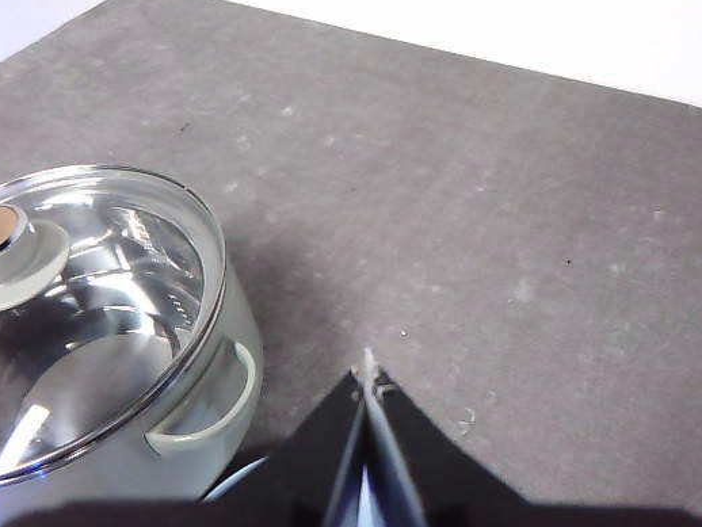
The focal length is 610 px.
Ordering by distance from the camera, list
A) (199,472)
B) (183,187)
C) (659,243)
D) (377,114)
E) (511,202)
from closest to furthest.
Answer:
(199,472), (183,187), (659,243), (511,202), (377,114)

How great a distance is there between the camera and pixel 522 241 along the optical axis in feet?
1.847

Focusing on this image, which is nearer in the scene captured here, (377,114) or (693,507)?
(693,507)

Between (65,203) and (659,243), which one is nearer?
(65,203)

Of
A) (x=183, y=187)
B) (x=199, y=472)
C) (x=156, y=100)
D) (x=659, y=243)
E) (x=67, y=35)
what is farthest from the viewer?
(x=67, y=35)

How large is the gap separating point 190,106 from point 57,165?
0.166 metres

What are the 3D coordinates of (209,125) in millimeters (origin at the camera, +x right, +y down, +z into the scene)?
(-165, -162, 720)

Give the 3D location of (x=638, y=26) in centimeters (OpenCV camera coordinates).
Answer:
(31.2, -25.7, 65.8)

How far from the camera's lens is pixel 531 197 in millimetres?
601

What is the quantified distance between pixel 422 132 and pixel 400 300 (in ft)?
0.790

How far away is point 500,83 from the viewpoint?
737 millimetres

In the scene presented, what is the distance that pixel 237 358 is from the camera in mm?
369

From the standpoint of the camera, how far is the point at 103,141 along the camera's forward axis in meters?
0.708

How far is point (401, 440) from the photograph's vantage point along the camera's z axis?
0.312ft

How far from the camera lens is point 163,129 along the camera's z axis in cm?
71.9

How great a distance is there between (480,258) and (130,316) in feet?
1.003

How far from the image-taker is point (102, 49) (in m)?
0.851

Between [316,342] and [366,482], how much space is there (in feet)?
1.266

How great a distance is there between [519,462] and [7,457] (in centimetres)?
35.5

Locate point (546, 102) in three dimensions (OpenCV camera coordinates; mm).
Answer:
(227, -187, 704)

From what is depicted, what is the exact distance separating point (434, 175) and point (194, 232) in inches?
11.93

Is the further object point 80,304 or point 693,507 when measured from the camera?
point 80,304

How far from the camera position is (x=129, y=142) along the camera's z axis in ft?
2.315
